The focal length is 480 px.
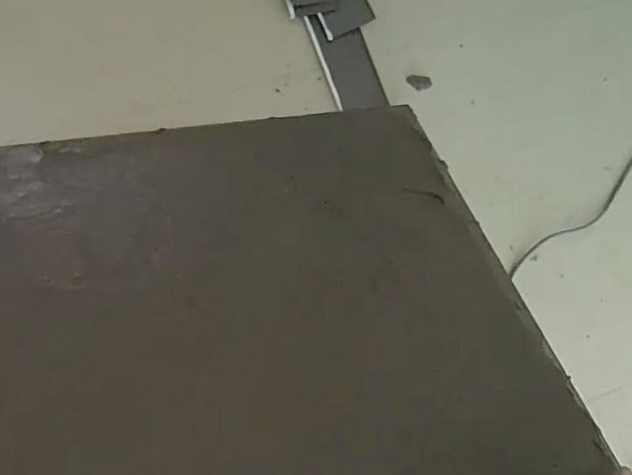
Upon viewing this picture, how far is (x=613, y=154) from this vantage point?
0.969m

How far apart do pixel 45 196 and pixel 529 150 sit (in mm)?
886

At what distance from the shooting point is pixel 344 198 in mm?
791

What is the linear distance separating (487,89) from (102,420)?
89.3cm

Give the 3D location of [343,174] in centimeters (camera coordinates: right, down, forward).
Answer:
(4.6, -10.4, 80.1)

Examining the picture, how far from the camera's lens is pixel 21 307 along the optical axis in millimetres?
636

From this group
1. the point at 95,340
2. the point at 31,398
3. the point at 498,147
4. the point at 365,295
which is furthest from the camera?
the point at 498,147

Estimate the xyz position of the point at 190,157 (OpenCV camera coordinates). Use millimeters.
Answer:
(-214, -137, 821)

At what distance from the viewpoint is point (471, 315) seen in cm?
67.5

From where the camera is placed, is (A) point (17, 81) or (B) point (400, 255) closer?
(B) point (400, 255)

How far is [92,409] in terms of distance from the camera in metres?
0.564

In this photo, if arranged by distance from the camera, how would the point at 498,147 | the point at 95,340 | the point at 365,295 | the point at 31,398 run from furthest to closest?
1. the point at 498,147
2. the point at 365,295
3. the point at 95,340
4. the point at 31,398

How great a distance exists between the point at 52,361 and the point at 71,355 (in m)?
0.022

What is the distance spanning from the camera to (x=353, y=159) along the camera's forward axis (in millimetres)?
804

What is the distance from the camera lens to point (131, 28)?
106.1cm

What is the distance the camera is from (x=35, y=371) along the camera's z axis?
0.586 meters

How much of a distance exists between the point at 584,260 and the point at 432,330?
1.708 ft

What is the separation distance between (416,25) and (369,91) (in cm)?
16.1

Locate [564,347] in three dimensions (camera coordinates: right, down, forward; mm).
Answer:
(529, 234, 1029)

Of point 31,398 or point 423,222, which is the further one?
point 423,222

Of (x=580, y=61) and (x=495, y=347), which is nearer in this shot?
(x=495, y=347)

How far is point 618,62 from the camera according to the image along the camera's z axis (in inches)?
41.53

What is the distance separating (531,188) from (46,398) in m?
0.898
